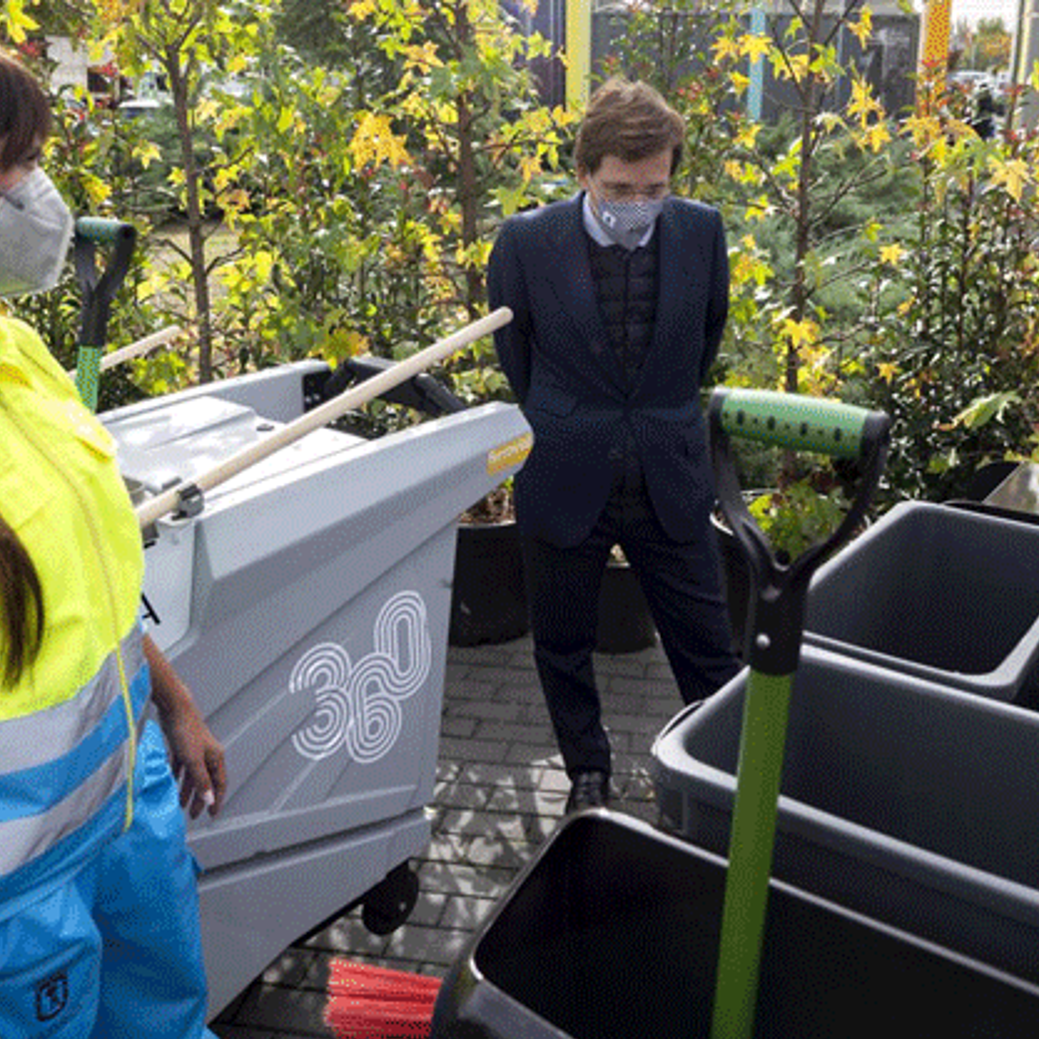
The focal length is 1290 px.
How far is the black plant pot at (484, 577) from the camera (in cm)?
412.9
